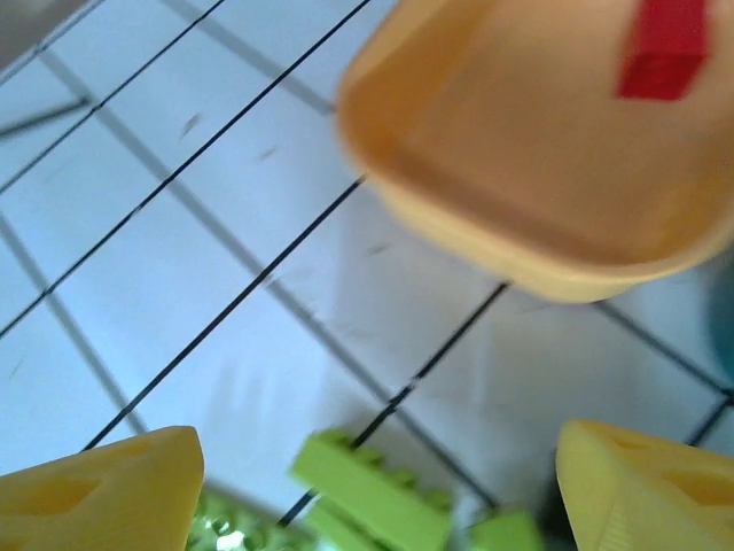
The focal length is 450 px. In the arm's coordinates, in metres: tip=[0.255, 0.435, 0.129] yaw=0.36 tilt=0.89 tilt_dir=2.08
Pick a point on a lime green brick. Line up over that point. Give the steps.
Lime green brick: at (404, 519)
Going straight down, the gripper lands at: (422, 463)
Offset right in the picture ≈ -0.005 m
Offset up in the picture ≈ -0.019 m
Picture right, in the arm's axes = (cos(yaw), sin(yaw)) = (cos(0.36), sin(0.36)) = (0.936, 0.352)
Picture up, in the arm's axes = (-sin(yaw), cos(yaw)) = (-0.352, 0.936)
Move = offset right × picture right + offset up × picture up = -0.005 × (0.936, 0.352) + (-0.019) × (-0.352, 0.936) = (0.002, -0.020) m
Target = tip + move = (0.255, 0.435) + (0.002, -0.020) = (0.257, 0.415) m
Length of the move = √(0.002² + (-0.020)²) = 0.02010 m
Lined up already (within 0.02 m)? 0.02010 ≥ 0.02, so no
